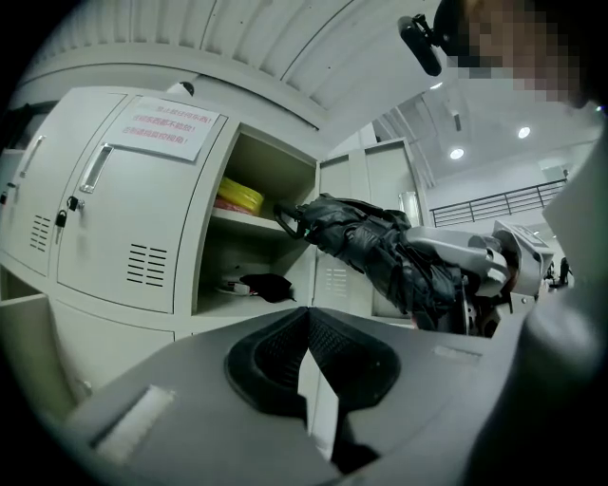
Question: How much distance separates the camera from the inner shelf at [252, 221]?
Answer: around 31.9 cm

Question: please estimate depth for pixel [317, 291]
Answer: around 33.2 cm

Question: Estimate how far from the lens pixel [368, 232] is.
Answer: around 14.7 cm

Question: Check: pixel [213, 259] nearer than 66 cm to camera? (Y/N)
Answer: Y

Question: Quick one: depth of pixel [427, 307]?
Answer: around 9.6 cm

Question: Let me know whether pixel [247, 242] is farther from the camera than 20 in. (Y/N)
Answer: Y

